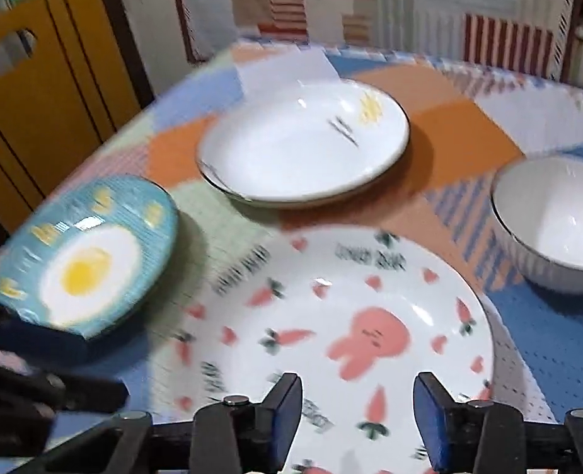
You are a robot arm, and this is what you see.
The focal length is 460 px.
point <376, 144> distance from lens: 17.2 inches
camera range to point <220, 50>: 66.3 inches
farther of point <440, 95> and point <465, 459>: Point <440, 95>
